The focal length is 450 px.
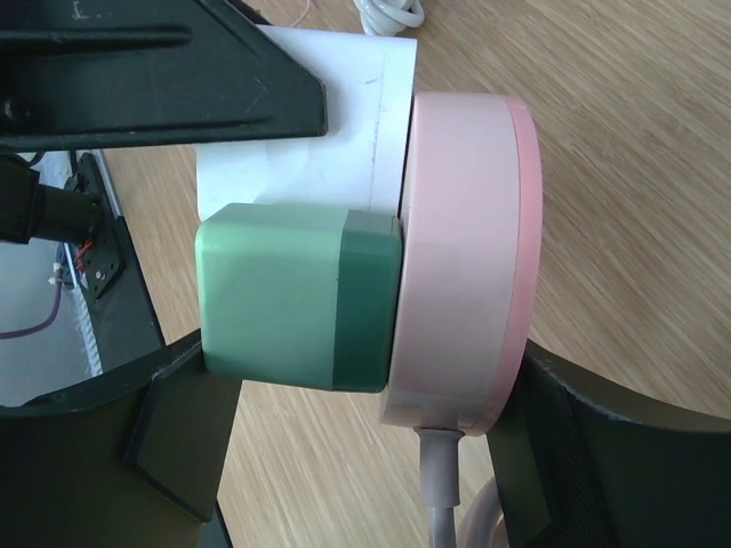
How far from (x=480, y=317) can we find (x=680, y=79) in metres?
0.212

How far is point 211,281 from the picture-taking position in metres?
0.101

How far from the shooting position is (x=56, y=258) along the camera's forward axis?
1.945ft

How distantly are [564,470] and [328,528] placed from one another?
273 mm

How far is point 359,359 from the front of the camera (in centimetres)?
10.3

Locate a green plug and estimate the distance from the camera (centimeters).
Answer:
(298,297), 9.9 centimeters

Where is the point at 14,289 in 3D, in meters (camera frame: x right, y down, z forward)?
(-0.511, 0.023, 0.640)

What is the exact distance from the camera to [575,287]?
9.33 inches

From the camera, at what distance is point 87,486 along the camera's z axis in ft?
0.224

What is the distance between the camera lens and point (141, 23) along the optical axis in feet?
0.328

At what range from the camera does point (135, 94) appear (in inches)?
4.10

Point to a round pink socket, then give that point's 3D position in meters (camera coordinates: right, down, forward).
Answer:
[457,263], at (0.019, -0.002, 0.093)

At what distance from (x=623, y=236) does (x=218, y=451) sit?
0.696ft

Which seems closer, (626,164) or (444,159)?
(444,159)

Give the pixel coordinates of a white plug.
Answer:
[344,114]

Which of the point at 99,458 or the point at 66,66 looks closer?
the point at 99,458

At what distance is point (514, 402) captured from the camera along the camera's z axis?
11.0 centimetres

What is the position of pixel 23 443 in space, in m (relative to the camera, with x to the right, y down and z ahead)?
(-0.043, 0.021, 0.055)

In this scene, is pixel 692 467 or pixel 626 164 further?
pixel 626 164
